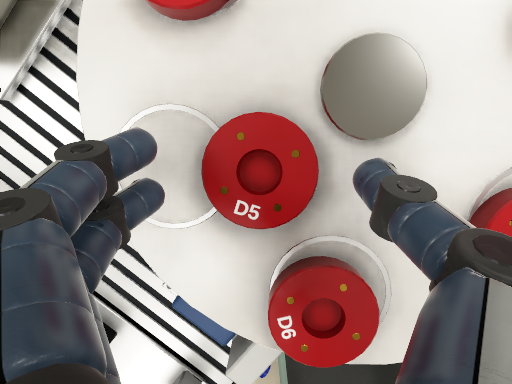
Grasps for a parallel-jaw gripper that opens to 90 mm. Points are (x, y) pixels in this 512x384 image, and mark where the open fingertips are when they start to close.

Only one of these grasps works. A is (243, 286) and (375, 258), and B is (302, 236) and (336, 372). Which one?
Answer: B

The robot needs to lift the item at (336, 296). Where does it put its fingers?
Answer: [[250, 324], [392, 287]]

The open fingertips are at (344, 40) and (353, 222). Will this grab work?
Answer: No

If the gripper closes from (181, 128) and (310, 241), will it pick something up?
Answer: Yes

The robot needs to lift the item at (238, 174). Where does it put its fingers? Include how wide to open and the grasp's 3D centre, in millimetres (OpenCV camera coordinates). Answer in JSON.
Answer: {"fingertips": [[192, 132], [327, 207]], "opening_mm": 78, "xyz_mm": [2, -11, 151]}

